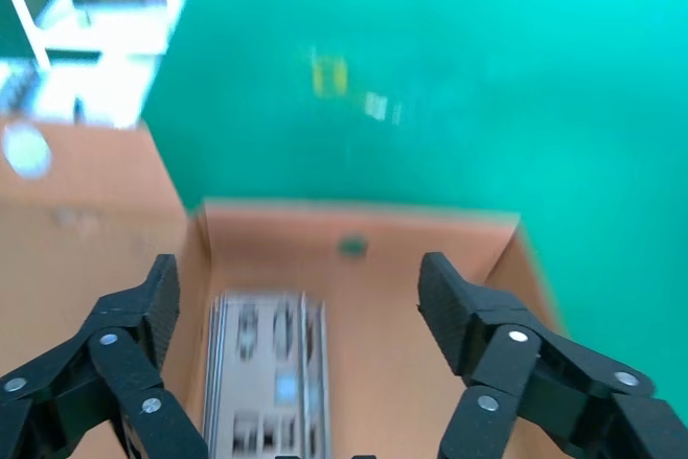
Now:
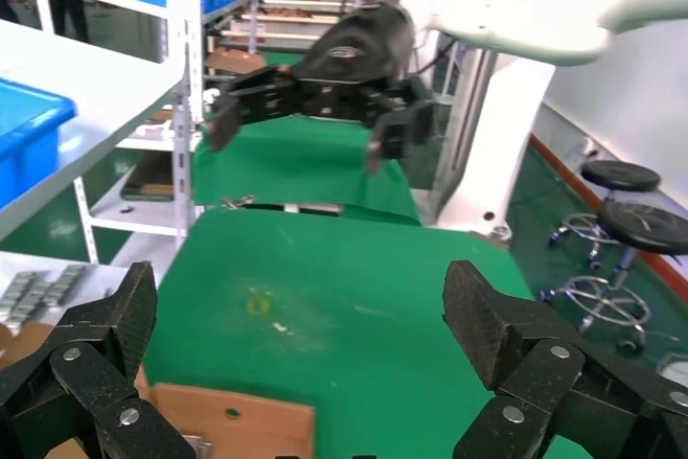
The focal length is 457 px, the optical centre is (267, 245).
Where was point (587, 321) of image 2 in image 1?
hidden
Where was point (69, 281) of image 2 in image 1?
[15, 94]
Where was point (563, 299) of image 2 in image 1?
hidden
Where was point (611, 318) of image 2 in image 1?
hidden
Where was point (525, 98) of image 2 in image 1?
out of view
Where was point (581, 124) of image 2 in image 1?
out of view
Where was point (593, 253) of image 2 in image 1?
hidden
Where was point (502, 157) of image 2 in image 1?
out of view
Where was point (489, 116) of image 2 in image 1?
out of view
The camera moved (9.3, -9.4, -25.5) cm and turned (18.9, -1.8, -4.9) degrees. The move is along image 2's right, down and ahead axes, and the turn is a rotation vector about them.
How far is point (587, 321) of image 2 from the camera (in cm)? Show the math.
Same point in image 1: hidden, so can't triangulate
Depth by eye: about 189.6 cm
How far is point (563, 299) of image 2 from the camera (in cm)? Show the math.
Same point in image 1: hidden, so can't triangulate
Depth by eye: about 208.6 cm
